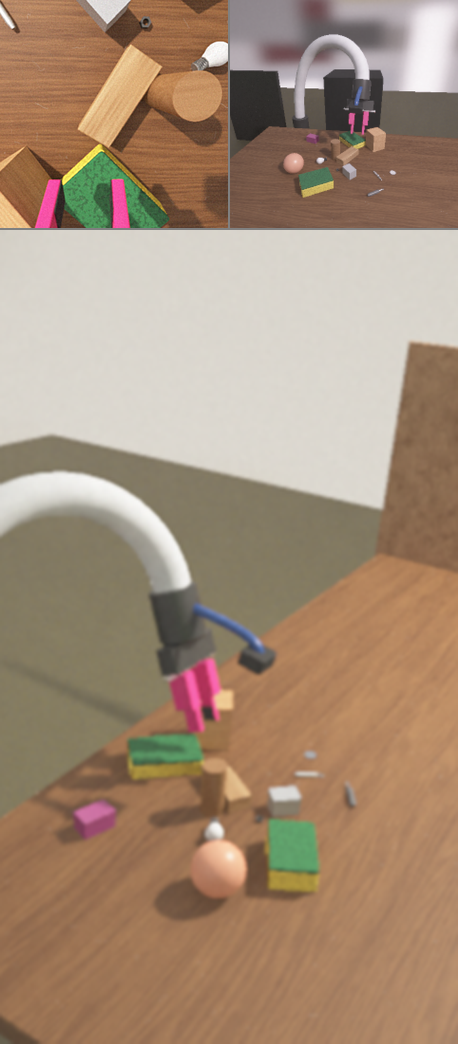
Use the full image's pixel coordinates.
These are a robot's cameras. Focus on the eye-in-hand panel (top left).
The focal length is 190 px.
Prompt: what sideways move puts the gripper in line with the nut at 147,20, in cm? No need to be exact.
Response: My estimate is 6 centimeters to the right.

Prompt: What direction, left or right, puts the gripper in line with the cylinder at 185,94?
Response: That's right.

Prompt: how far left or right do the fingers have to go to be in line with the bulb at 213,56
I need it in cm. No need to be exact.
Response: It comes to 12 centimeters to the right.

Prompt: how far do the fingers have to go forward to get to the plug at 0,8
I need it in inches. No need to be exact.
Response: About 4 inches along the axis.

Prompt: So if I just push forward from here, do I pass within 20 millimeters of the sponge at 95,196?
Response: no

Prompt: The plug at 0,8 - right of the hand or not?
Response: no

